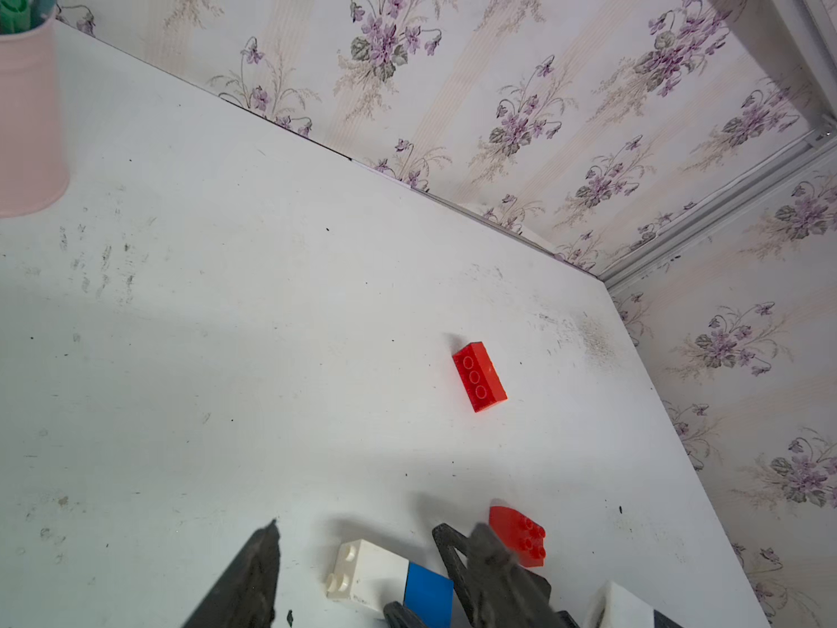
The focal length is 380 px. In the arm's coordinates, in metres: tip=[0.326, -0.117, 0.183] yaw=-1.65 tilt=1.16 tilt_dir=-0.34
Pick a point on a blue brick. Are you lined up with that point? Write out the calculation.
Blue brick: at (428, 589)
Where the gripper would land if lowered straight down: (221, 585)
Error right in the image ≈ 0.128 m
Error up in the image ≈ 0.000 m
Image right, in the arm's axes = (cos(yaw), sin(yaw)) = (cos(-1.65), sin(-1.65)) = (-0.079, -0.997)
Image up, in the arm's axes = (-sin(yaw), cos(yaw)) = (0.997, -0.079)
Move = error right * image right + error up * image up = 0.128 * (-0.079, -0.997) + 0.000 * (0.997, -0.079) = (-0.010, -0.128) m
Target = tip + move = (0.326, -0.117) + (-0.010, -0.128) = (0.316, -0.245) m
Length of the move = sqrt((-0.010)^2 + (-0.128)^2) = 0.128 m
Lined up (within 0.02 m)? 0.128 >= 0.02, so no
